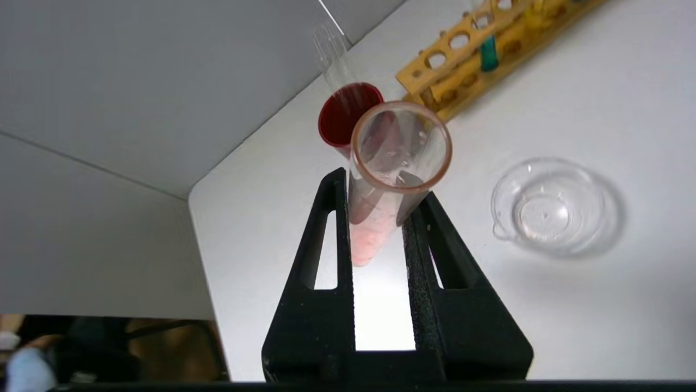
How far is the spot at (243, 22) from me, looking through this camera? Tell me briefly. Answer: Close to 45.9 cm.
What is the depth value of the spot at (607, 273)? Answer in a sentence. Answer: It's about 30.4 cm away.
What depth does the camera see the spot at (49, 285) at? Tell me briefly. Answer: Roughly 69.9 cm from the viewpoint.
